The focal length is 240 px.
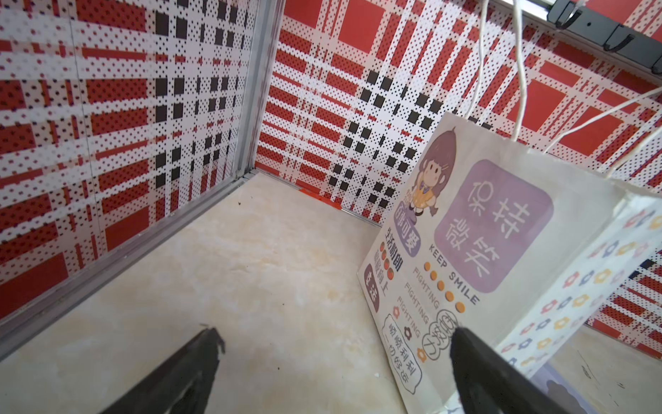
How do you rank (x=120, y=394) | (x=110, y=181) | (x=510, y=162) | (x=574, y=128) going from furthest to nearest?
(x=574, y=128)
(x=110, y=181)
(x=120, y=394)
(x=510, y=162)

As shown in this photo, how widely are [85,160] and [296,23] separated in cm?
40.7

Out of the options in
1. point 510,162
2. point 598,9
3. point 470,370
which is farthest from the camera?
point 598,9

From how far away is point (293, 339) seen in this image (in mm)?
294

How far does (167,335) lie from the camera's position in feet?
0.82

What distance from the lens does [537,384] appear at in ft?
1.20

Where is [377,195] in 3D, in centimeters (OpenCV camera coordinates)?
(12.0, -2.8, 60.7)

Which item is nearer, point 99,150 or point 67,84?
point 67,84

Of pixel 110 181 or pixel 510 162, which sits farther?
pixel 110 181

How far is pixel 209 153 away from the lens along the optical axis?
482 millimetres

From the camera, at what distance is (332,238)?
477 mm

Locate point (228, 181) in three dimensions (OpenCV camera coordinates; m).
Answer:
(-0.246, -0.058, 0.582)

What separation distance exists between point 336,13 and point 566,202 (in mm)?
475

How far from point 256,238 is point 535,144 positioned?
1.875 feet

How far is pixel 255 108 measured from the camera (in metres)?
0.53

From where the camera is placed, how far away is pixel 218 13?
1.179 feet

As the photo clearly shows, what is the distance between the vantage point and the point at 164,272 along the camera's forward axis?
303mm

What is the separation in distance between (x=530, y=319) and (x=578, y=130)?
0.49m

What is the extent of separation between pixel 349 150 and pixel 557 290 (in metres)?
0.46

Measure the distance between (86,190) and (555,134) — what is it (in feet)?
2.49

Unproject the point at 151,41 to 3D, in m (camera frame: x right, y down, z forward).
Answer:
(-0.210, -0.180, 0.283)

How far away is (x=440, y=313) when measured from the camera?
0.23 m
